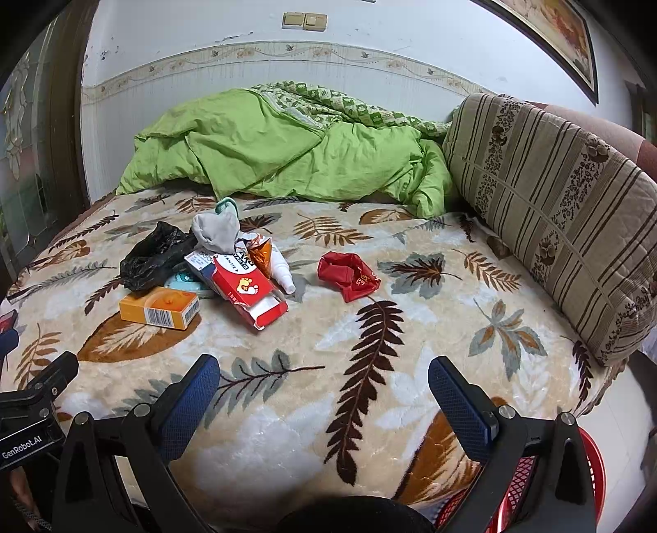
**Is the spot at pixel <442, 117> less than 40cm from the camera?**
No.

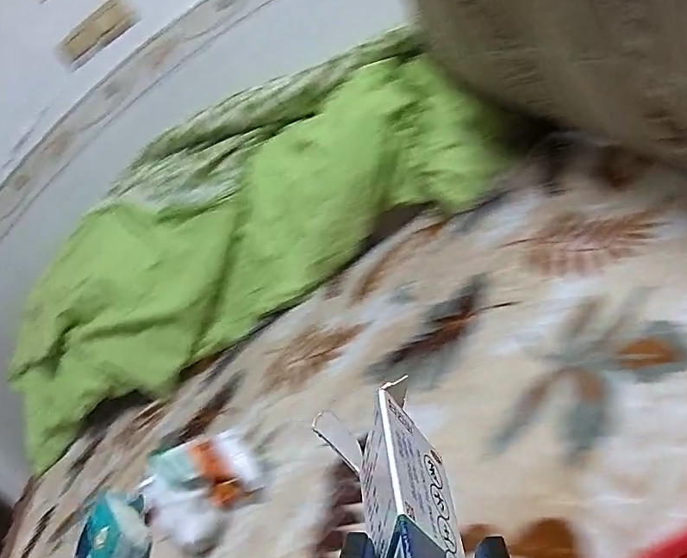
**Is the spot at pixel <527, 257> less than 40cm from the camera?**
No.

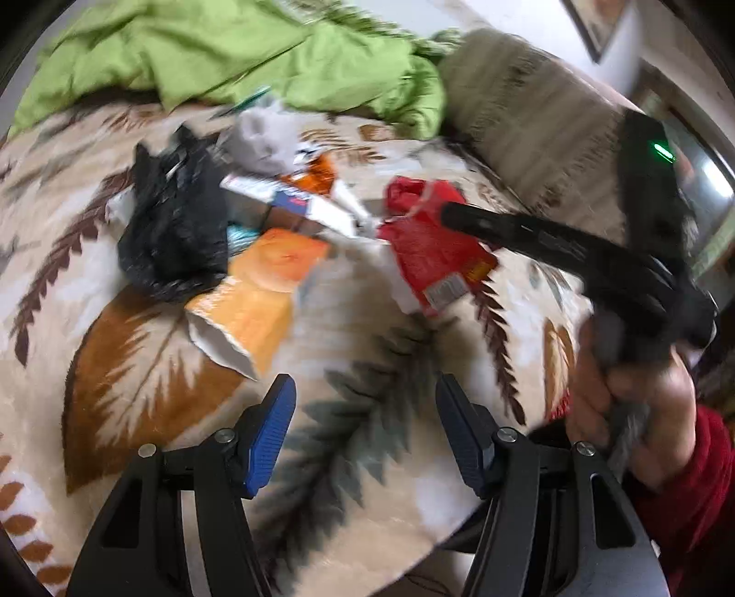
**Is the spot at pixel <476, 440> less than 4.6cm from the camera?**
No.

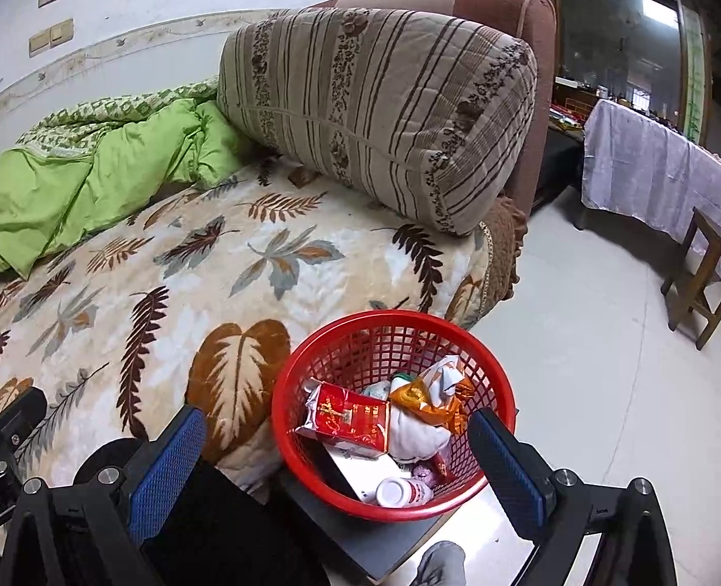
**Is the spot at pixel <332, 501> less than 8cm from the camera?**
No.

